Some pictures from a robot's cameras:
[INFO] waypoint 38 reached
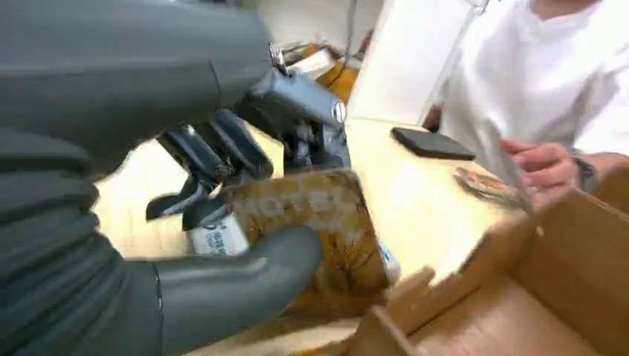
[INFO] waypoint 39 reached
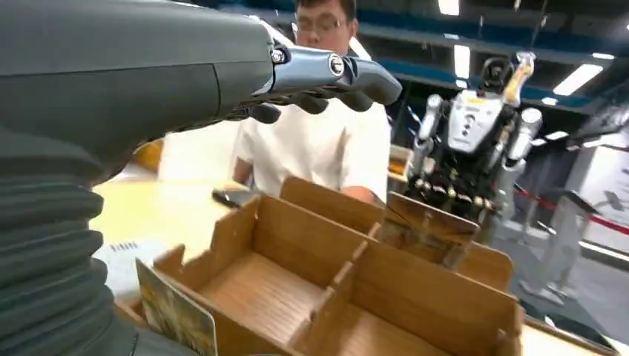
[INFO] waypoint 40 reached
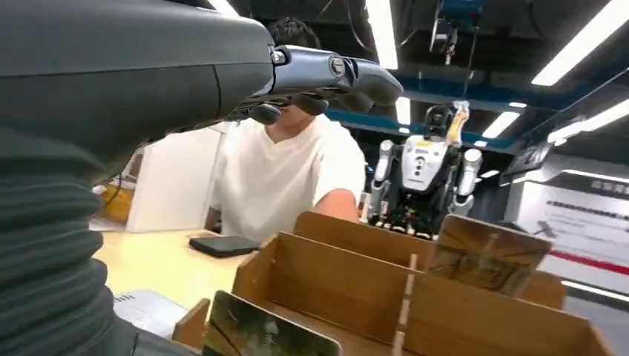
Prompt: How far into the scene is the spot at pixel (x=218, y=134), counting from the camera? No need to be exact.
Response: 71 centimeters.

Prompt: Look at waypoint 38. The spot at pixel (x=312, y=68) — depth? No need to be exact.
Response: 65 centimeters.

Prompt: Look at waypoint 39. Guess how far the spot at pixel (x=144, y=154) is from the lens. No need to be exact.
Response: 70 centimeters.

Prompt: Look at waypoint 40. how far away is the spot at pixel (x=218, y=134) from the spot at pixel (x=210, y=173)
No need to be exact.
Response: 9 centimeters.

